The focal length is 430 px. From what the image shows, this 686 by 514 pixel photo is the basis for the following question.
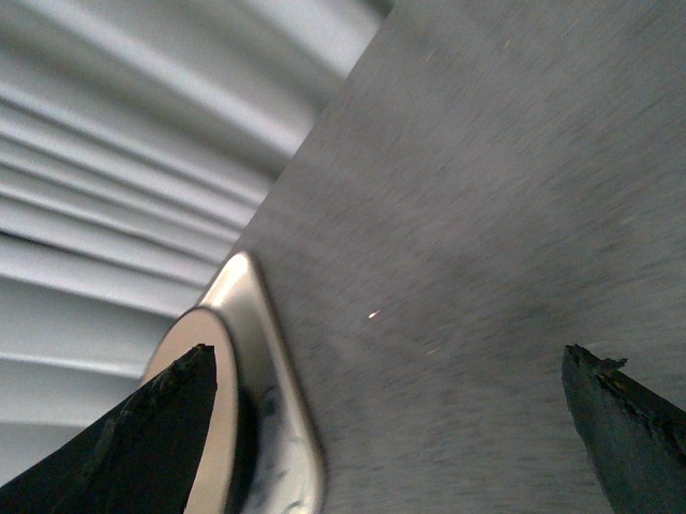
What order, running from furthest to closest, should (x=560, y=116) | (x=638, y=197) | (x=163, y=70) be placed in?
(x=163, y=70), (x=560, y=116), (x=638, y=197)

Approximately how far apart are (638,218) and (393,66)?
0.24m

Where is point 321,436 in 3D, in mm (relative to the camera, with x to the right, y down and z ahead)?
(-14, 112, 274)

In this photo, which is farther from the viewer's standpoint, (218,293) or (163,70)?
(218,293)

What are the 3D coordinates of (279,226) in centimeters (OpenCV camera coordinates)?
(-6.2, -3.4, 41.2)

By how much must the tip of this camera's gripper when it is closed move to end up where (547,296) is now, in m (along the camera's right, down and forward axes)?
(0.085, -0.007, 0.092)

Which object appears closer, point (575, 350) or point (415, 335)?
point (575, 350)

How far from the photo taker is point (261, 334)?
0.36 m

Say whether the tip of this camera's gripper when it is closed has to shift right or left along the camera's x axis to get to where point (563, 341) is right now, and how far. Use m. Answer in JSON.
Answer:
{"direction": "right", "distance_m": 0.086}

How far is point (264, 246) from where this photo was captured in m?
0.42

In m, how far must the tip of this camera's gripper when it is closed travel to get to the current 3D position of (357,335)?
0.18

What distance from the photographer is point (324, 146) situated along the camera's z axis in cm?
39.9

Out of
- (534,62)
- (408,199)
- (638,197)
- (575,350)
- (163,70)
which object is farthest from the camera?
(163,70)

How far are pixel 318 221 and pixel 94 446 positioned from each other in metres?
0.31

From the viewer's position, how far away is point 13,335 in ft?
1.46

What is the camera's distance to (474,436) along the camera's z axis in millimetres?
197

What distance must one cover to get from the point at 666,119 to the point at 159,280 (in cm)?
45.4

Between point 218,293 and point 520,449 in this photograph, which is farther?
point 218,293

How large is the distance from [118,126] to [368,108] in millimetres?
209

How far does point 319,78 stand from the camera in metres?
0.41

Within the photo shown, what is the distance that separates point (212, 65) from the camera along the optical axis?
35.7 cm

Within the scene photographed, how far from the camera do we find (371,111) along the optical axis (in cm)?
35.8

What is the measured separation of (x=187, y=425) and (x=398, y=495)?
16.9cm

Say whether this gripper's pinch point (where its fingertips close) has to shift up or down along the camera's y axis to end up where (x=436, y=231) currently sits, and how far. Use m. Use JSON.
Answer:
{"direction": "up", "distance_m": 0.041}

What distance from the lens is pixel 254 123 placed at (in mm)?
400

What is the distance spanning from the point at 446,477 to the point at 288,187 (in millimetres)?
301

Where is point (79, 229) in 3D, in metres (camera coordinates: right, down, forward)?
(-0.251, -0.031, 0.404)
